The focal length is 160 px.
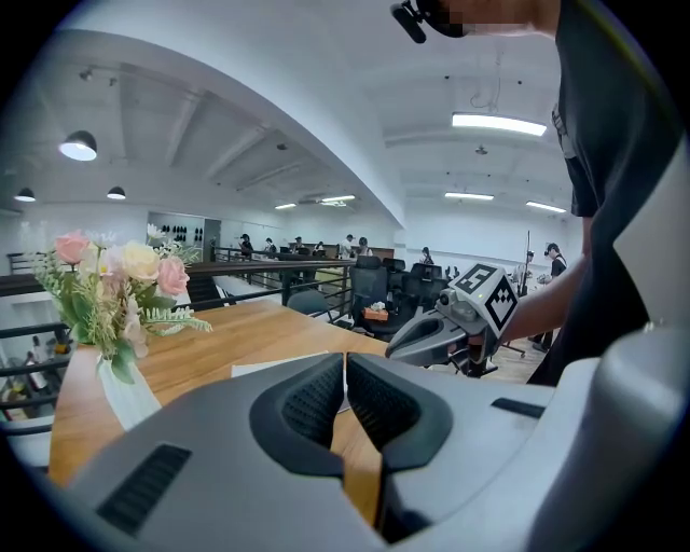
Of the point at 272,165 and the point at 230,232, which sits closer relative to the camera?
the point at 272,165

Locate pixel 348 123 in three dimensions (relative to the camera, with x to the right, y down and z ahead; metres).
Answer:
(0.051, -2.109, 1.780)

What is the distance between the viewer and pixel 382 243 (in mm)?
5672

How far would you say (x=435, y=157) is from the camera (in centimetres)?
297.8

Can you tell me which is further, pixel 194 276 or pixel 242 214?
pixel 242 214

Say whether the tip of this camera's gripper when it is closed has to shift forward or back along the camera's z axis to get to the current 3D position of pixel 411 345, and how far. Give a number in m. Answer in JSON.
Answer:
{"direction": "forward", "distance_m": 0.091}

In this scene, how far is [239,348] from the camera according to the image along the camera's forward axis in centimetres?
48.9

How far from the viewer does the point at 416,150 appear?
286.8cm

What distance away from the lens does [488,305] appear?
6.29 inches

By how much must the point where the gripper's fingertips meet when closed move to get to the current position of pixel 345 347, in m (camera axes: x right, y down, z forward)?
(-0.006, 0.239, 0.512)

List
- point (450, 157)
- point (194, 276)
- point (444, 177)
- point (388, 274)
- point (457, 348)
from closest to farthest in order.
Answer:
point (457, 348)
point (194, 276)
point (388, 274)
point (450, 157)
point (444, 177)

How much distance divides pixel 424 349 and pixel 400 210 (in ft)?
16.873

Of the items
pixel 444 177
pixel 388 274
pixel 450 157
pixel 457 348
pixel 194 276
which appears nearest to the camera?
pixel 457 348

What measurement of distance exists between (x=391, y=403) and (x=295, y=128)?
1879 millimetres

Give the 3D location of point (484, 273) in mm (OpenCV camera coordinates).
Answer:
(198, -2, 191)

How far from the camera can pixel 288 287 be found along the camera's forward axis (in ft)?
4.457

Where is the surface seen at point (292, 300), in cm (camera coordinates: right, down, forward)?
(-37.1, 18.0, 111.5)

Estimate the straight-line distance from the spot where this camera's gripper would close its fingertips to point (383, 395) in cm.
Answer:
4.3

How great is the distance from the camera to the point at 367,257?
2.118 metres

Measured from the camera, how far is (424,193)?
475.2 centimetres

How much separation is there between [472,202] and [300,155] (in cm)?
544.4

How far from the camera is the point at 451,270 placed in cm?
503.3

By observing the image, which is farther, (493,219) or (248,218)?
(248,218)

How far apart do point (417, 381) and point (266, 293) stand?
1268 mm

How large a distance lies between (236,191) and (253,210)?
1036 mm

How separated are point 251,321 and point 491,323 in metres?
0.839

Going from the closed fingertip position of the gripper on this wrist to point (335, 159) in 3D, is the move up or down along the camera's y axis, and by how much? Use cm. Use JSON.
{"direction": "up", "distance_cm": 144.8}
